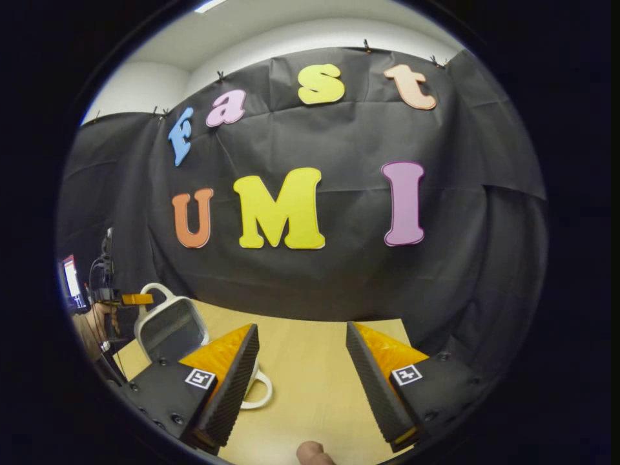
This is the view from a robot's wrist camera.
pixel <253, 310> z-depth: 913 millimetres
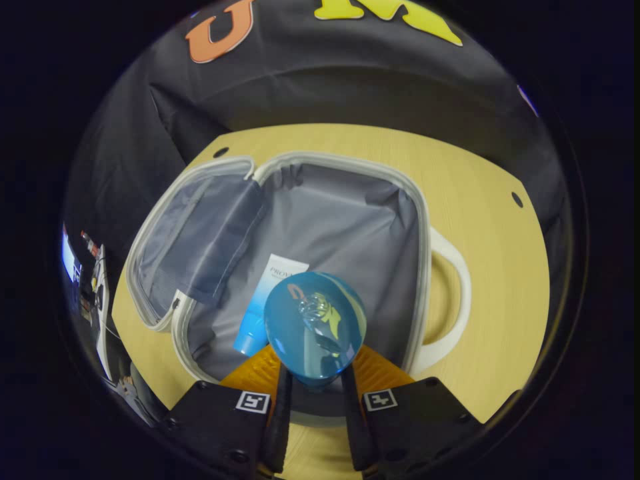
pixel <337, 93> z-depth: 498 millimetres
